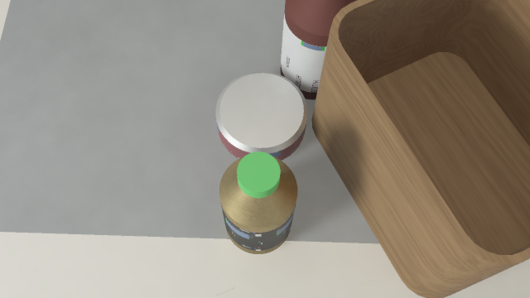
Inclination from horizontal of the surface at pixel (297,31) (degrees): 89
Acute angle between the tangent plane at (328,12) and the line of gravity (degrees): 33
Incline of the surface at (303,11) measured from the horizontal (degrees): 57
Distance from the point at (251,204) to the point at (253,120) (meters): 0.125
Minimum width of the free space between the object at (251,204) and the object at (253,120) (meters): 0.024
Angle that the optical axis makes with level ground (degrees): 67
